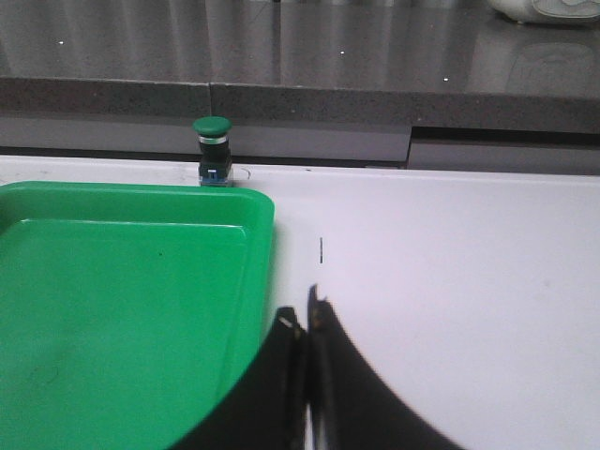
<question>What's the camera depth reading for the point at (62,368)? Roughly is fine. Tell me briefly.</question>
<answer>The point at (62,368) is at a depth of 289 mm.</answer>
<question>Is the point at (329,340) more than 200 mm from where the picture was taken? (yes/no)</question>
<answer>no</answer>
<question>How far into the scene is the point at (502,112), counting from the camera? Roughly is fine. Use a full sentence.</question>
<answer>The point at (502,112) appears at a camera distance of 498 mm.</answer>
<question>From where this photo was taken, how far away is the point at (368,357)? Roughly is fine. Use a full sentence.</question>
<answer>The distance from the camera to the point at (368,357) is 308 mm.</answer>
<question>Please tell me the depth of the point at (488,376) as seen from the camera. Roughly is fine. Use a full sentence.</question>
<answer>The distance between the lens and the point at (488,376) is 297 mm.</answer>
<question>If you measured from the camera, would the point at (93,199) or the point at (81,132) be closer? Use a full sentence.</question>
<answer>Comparing the point at (93,199) and the point at (81,132), the smaller distance from the camera belongs to the point at (93,199).</answer>
